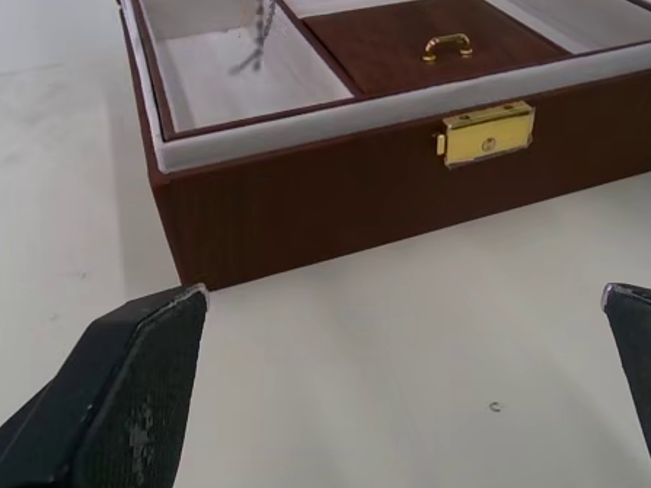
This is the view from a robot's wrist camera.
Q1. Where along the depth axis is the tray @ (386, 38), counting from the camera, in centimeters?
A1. 22.0

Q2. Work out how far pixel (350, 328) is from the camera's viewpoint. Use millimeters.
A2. 189

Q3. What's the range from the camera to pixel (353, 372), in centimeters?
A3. 17.5

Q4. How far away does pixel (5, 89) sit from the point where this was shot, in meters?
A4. 0.346

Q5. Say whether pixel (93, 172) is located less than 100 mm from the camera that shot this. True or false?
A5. False

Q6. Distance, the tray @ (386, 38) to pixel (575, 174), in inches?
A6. 3.7

